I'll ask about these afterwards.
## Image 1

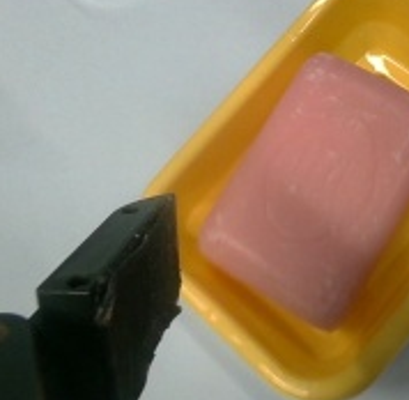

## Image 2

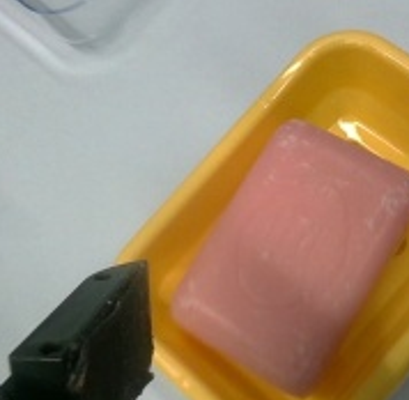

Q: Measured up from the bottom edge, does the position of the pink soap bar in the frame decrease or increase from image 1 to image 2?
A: decrease
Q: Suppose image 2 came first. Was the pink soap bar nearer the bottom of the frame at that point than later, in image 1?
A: yes
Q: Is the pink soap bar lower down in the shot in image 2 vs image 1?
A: yes
